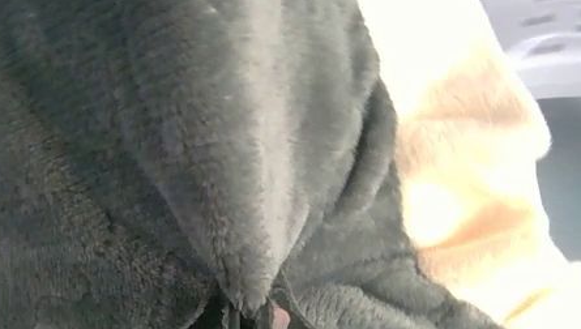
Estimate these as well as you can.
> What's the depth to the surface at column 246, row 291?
11.4 cm
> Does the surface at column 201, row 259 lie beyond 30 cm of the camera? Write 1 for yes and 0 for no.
0
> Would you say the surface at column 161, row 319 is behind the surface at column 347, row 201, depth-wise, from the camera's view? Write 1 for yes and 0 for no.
0
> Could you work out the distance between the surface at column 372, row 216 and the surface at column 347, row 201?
1.1 cm
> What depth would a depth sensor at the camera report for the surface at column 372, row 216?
16.8 cm
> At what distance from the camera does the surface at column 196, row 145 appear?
11.9 cm
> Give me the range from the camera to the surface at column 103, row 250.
12.9 cm
